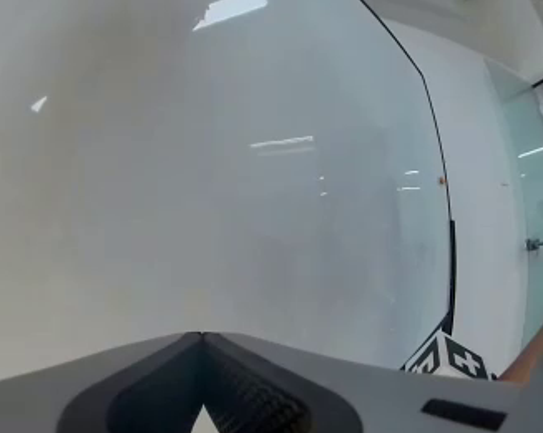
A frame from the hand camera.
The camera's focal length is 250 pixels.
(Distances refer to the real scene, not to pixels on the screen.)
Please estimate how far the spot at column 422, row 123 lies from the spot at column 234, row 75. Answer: Just about 69.7 centimeters.
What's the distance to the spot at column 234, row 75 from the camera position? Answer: 22.0 centimeters from the camera.
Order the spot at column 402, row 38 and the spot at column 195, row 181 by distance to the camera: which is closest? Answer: The closer one is the spot at column 195, row 181.
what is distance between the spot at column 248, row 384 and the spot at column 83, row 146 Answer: Somewhere around 16.1 centimeters.
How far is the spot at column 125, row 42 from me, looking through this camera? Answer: It's roughly 14.6 centimeters from the lens.
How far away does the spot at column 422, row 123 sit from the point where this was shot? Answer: The depth is 70.1 centimeters.
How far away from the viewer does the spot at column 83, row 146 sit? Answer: I'd say 12.8 centimeters.
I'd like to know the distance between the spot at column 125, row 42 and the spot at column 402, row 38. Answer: Just about 199.3 centimeters.
